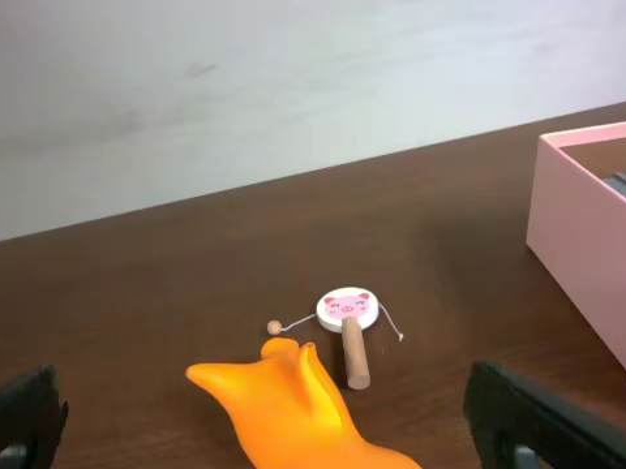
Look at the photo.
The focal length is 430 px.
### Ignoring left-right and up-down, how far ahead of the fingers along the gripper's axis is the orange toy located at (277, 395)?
3.7 in.

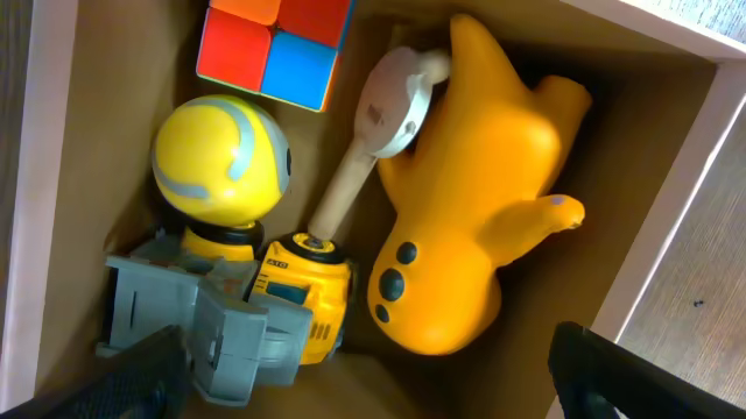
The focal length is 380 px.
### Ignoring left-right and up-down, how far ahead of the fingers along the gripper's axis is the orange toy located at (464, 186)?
2.7 in.

